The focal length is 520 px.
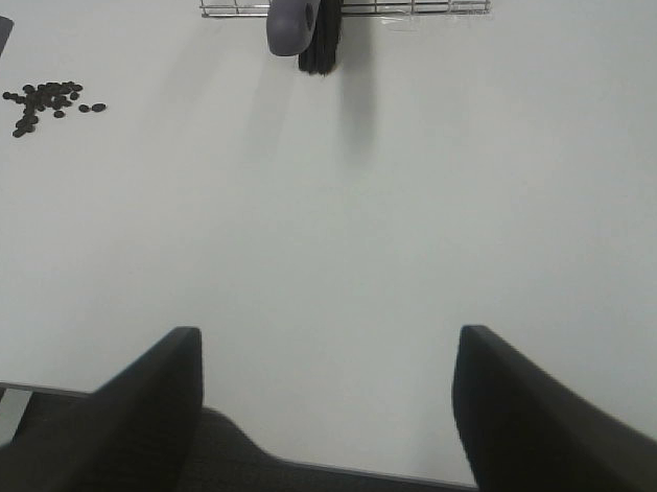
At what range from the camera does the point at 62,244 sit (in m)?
0.417

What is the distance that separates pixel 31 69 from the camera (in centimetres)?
53.0

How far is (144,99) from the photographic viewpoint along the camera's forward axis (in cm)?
49.4

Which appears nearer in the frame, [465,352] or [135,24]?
[465,352]

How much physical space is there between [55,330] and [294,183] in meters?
0.207

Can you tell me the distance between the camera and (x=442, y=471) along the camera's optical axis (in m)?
0.311

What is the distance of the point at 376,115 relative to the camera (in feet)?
1.506

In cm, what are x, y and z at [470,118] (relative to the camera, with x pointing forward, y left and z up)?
(44.8, -12.2, 11.0)

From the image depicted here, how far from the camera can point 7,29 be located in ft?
1.860

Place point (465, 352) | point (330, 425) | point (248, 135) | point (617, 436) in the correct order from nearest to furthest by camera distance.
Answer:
1. point (617, 436)
2. point (465, 352)
3. point (330, 425)
4. point (248, 135)

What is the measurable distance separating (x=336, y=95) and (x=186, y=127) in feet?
0.459

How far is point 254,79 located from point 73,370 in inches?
11.66

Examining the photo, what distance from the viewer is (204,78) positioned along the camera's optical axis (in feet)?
1.650

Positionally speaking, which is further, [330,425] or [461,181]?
[461,181]

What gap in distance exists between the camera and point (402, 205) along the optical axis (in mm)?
408

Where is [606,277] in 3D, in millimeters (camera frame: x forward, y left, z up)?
(364, -191, -21)

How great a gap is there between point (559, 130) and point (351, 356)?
258 millimetres

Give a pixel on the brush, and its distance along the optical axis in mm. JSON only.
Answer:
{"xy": [323, 45], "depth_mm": 487}
